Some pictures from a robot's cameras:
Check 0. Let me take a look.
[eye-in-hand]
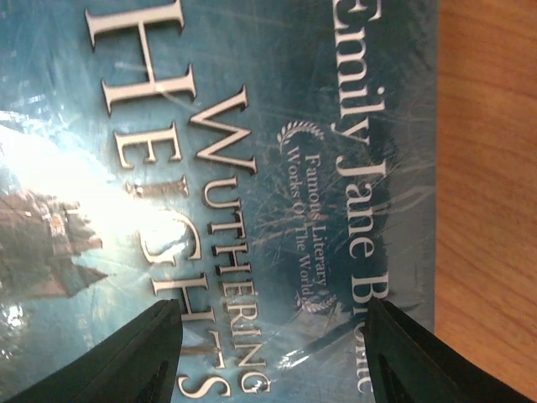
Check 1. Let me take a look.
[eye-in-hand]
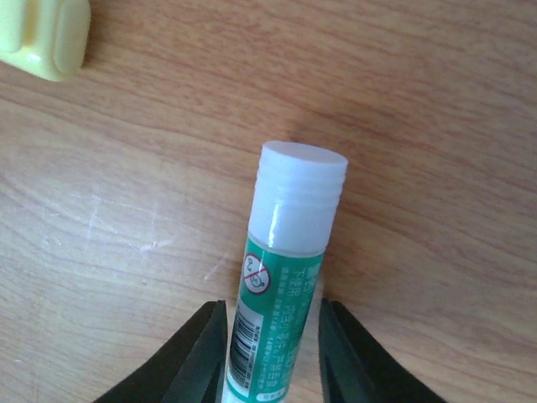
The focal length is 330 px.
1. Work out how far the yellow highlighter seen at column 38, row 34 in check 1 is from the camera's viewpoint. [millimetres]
71 mm
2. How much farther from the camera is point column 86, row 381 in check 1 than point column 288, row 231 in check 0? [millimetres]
35 mm
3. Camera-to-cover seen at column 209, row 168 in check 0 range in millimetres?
85 mm
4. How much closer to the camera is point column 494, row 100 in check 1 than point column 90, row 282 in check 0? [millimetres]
25 mm
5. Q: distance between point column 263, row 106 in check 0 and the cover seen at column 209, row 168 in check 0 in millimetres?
21 mm
